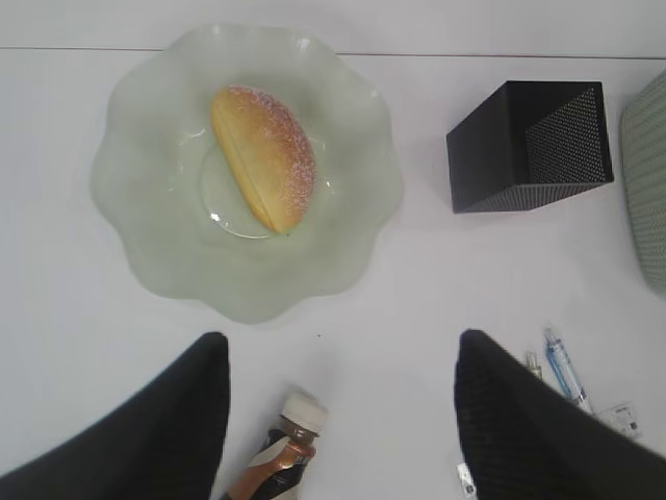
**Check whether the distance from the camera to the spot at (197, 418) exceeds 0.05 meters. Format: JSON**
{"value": true}

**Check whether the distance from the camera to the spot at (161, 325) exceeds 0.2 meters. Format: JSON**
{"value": true}

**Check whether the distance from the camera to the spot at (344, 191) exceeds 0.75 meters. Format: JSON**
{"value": false}

